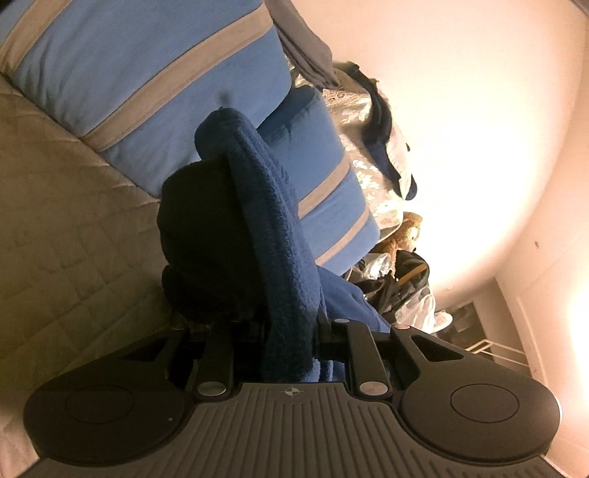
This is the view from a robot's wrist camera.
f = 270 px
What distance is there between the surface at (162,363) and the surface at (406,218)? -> 1.227 m.
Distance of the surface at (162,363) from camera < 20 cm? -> Yes.
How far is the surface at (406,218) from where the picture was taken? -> 1.155 m.
